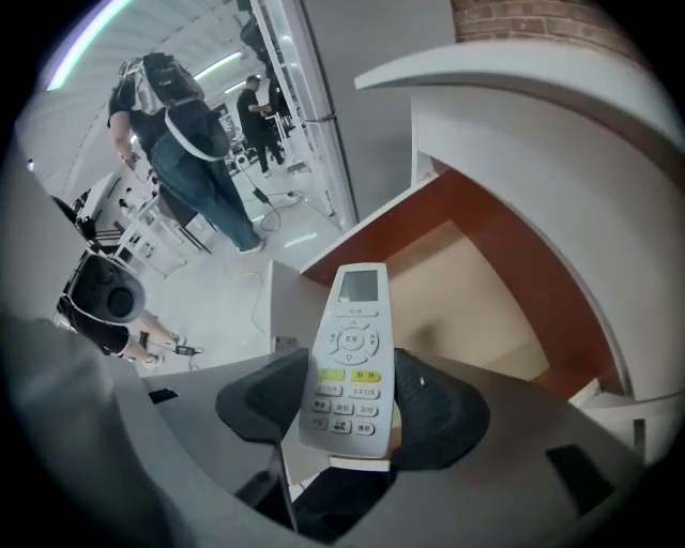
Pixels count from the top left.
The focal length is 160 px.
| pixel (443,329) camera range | 0.192 meters |
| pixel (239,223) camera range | 1.029 meters |
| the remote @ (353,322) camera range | 0.101 meters |
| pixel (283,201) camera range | 1.515 meters |
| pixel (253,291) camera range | 1.011 meters |
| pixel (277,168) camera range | 2.105 meters |
